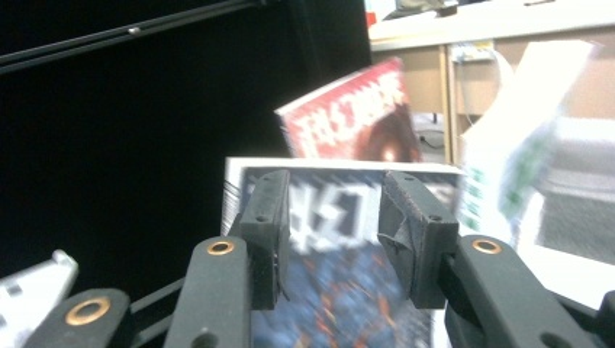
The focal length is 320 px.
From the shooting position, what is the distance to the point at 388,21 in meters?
1.775

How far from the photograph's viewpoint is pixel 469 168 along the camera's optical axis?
0.168m

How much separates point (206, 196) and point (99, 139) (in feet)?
1.479

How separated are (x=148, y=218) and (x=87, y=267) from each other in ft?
0.802

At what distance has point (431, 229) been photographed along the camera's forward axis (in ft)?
0.241

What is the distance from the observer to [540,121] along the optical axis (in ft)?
0.598

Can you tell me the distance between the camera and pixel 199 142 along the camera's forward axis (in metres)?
1.248

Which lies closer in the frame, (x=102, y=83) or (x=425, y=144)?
(x=102, y=83)

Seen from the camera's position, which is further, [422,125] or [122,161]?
[422,125]

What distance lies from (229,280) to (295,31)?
1.491m

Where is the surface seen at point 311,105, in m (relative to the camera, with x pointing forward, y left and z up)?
(0.300, -0.004, 0.066)

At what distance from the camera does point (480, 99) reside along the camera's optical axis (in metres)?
1.460

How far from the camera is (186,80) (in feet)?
3.792

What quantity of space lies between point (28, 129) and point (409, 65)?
1552 mm

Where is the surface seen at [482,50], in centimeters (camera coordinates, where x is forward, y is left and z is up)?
(133.7, -74.8, 53.1)

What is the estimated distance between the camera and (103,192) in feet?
3.450

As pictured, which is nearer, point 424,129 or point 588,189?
point 588,189
